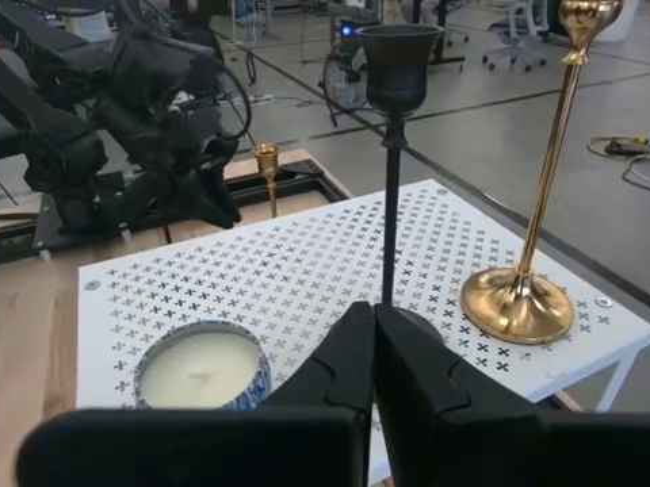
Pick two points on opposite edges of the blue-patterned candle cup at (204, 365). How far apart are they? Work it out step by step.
True size: about 6.0 cm
Endpoints: (137, 365), (268, 365)
Apparent size = 268 - 137 = 131 px
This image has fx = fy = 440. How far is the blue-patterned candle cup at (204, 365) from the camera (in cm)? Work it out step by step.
Distance from the camera = focal length * true size / apparent size = 440 * 6.0 / 131 = 20.2 cm
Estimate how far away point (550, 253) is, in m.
1.947
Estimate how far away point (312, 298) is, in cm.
29.4
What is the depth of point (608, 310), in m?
0.274
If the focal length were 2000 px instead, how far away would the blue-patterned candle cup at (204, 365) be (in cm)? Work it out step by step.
Distance from the camera = focal length * true size / apparent size = 2000 * 6.0 / 131 = 91.6 cm
